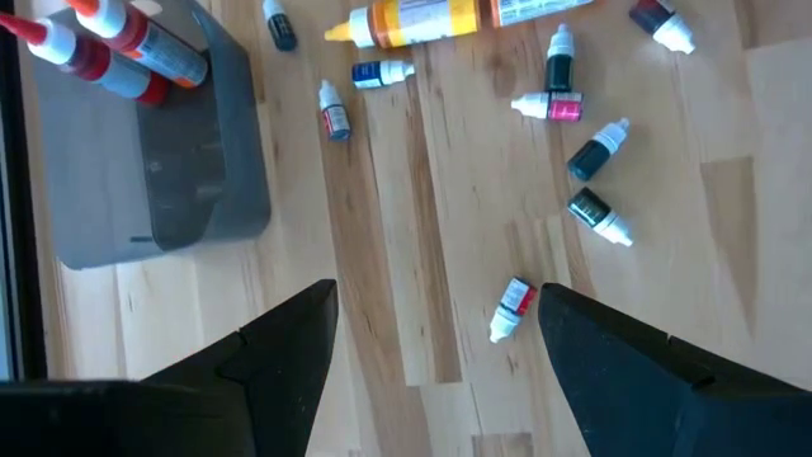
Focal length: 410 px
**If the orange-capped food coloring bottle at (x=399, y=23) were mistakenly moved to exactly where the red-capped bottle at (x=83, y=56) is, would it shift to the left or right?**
left

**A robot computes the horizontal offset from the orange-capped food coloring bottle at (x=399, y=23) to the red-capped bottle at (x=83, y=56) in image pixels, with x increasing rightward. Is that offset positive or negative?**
negative

